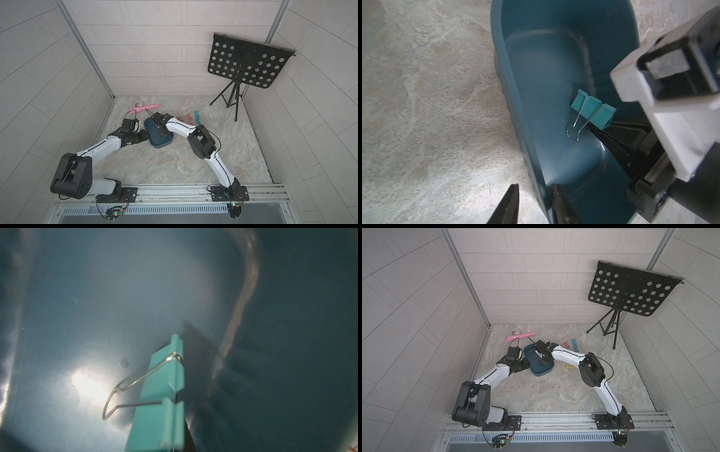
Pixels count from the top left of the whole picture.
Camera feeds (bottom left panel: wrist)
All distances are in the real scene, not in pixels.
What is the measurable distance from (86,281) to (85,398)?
0.081 metres

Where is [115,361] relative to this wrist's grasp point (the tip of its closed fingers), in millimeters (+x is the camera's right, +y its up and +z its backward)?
(-45, 40, -1)

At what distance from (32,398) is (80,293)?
0.253 ft

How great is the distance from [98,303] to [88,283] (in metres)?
0.013

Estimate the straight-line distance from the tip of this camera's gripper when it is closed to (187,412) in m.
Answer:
0.046

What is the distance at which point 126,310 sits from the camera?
0.287ft

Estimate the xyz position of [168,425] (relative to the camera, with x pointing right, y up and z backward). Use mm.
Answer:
(-3, -37, -63)

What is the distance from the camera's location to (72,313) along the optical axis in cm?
8.4

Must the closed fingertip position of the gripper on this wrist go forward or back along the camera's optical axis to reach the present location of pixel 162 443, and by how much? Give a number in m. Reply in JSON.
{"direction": "back", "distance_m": 0.037}

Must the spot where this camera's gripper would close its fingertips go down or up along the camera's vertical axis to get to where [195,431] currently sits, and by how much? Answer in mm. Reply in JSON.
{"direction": "down", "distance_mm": 34}

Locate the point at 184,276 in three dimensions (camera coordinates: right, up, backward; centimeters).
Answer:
(0.7, 4.4, -8.3)

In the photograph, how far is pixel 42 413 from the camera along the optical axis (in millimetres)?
93

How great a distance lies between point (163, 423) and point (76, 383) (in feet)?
0.248

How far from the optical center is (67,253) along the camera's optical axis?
0.077m

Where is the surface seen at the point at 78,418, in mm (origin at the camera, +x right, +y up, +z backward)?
(-78, -55, -103)

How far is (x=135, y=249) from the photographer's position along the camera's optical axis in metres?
0.079

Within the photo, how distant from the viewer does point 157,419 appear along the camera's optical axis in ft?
0.220

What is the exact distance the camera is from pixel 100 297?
84 mm

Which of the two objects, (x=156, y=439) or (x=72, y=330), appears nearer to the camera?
(x=156, y=439)

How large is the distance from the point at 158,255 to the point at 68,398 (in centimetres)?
11.7

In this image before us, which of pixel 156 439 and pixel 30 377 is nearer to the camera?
pixel 156 439

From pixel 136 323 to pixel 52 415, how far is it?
3.69 inches

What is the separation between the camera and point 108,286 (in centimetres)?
8.3

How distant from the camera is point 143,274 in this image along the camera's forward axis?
0.272ft
